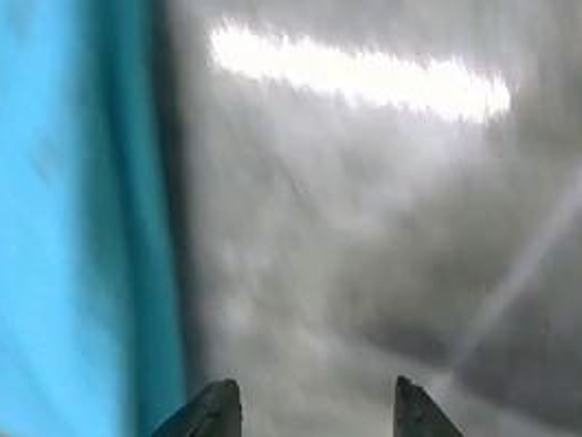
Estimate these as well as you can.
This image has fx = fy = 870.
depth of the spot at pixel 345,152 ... 146 millimetres
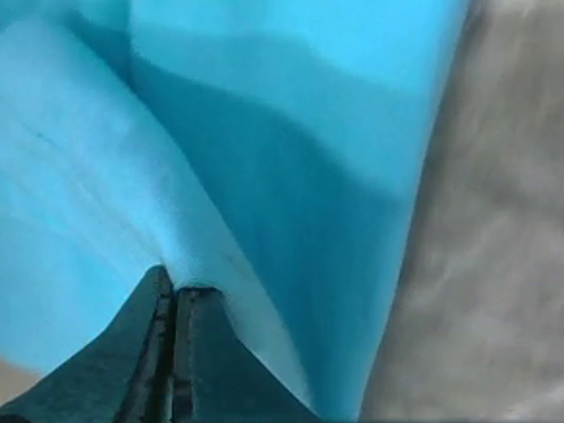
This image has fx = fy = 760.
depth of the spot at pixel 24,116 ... 175 millimetres
